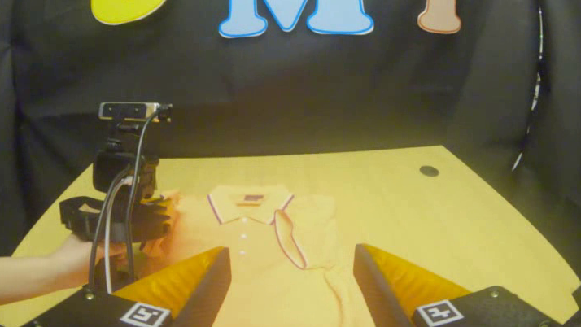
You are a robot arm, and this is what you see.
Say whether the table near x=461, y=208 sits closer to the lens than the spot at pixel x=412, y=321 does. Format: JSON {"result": false}
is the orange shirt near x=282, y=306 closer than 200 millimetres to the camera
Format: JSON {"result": false}
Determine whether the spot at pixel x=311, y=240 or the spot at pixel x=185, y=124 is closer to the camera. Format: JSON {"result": "spot at pixel x=311, y=240"}
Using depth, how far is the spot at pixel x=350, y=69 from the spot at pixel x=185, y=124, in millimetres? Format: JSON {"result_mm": 436}
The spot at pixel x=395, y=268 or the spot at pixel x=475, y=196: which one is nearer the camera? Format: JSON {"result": "spot at pixel x=395, y=268"}
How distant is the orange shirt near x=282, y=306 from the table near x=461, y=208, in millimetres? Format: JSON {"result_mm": 422}
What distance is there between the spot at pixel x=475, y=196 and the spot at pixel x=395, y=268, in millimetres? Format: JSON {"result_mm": 537}
